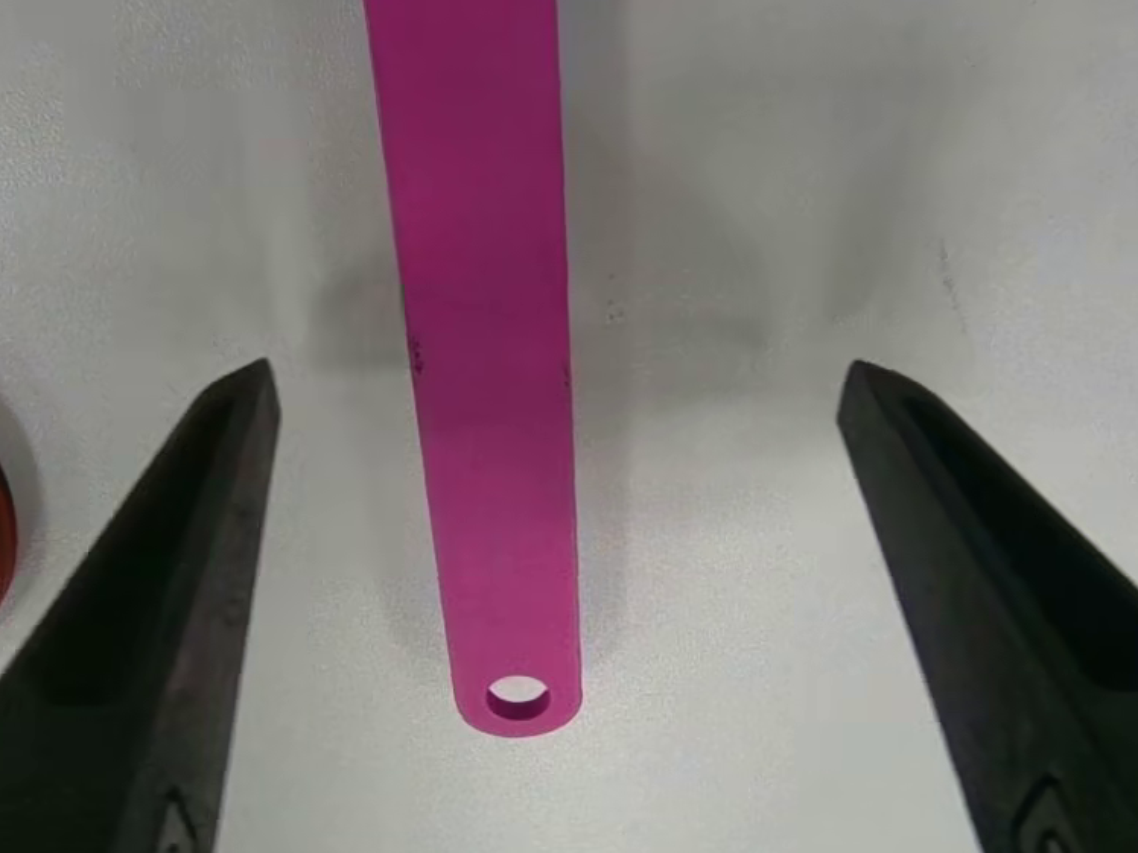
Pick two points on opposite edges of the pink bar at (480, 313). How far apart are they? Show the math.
Physical size ≈ 1.9 cm
Edges: (405, 317), (567, 310)
Size in the image = √((567 - 405)² + (317 - 310)²) = 162 px
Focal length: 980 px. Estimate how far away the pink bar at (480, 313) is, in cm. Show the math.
Depth = focal length × physical size / size in the image = 980 × 1.9 / 162 = 11.5 cm
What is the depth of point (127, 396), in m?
0.14
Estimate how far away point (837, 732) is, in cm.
17.2
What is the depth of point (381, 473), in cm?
14.4
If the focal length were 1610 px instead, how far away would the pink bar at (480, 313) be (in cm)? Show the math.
Depth = focal length × physical size / size in the image = 1610 × 1.9 / 162 = 18.9 cm
